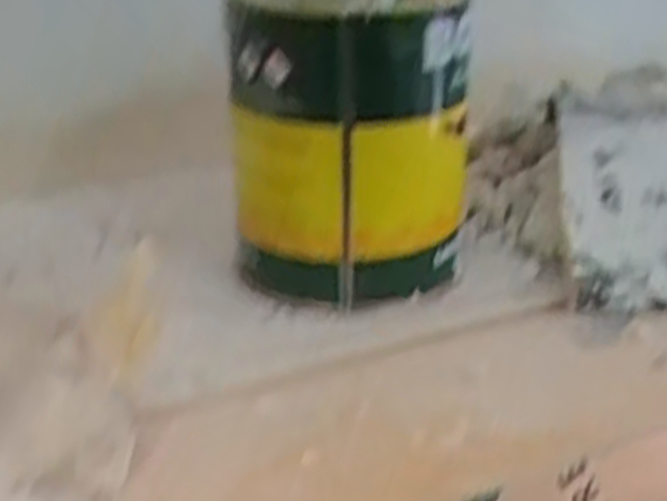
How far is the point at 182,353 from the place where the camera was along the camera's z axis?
1.372ft

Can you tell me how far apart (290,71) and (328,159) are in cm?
3.8

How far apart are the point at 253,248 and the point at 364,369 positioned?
8.2 centimetres

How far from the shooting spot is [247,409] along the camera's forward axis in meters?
0.40

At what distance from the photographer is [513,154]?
0.57 metres

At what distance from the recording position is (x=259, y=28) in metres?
0.42

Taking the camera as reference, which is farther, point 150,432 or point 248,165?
point 248,165

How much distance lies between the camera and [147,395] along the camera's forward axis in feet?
1.29

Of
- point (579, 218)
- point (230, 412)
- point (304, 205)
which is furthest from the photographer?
point (579, 218)

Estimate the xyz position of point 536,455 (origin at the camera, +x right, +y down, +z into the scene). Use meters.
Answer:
(0.073, 0.074, 0.384)

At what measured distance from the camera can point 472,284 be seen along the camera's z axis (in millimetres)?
482

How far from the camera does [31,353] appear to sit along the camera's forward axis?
0.39m

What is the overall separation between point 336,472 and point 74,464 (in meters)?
0.09

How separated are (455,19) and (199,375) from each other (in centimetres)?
16.9

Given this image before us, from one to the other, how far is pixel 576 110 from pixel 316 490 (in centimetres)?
25.2

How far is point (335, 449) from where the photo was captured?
0.37m

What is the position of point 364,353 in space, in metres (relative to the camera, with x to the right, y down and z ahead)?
(0.012, 0.041, 0.430)

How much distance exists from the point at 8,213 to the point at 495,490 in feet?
0.96

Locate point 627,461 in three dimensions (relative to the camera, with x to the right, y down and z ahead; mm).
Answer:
(108, 77, 391)

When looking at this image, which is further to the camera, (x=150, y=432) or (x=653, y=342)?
(x=653, y=342)

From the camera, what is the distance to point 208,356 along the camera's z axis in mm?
421

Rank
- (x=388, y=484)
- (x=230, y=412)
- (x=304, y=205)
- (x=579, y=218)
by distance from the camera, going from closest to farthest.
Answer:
(x=388, y=484) < (x=230, y=412) < (x=304, y=205) < (x=579, y=218)
